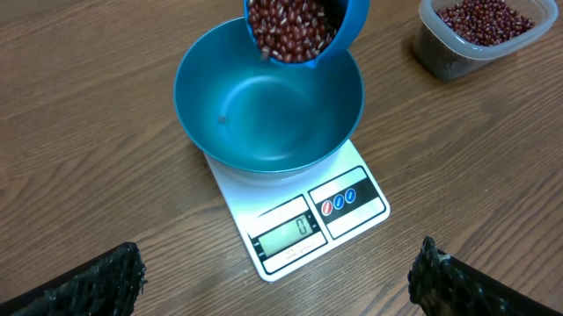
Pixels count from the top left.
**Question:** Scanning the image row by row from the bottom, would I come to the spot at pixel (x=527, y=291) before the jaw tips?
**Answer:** Yes.

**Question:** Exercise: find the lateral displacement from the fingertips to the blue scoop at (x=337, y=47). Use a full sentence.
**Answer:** To line the gripper up with the blue scoop at (x=337, y=47), it needs to move 3.8 centimeters to the right.

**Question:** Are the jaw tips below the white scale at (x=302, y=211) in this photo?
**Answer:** Yes.

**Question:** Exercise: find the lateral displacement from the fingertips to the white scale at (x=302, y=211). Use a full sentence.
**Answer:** To line the gripper up with the white scale at (x=302, y=211), it needs to move 2.0 centimeters to the right.

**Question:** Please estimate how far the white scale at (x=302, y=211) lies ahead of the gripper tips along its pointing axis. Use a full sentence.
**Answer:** The approach-axis offset between the TCP and the white scale at (x=302, y=211) is 16.6 centimeters.

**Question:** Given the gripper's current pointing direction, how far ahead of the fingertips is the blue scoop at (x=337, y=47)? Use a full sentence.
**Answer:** Ignoring sideways offset, the blue scoop at (x=337, y=47) is ahead of the fingertips along the approach axis by 13.8 centimeters.

